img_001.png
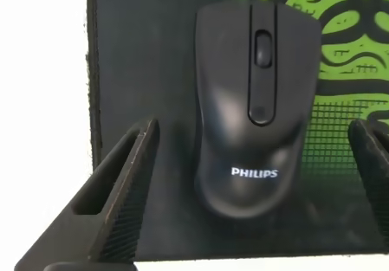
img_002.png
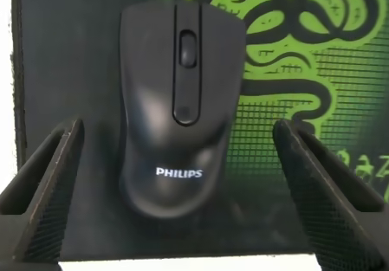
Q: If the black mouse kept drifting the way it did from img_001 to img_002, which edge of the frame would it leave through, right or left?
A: left
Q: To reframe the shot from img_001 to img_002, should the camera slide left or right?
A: right
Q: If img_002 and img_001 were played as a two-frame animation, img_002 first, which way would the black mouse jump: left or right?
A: right
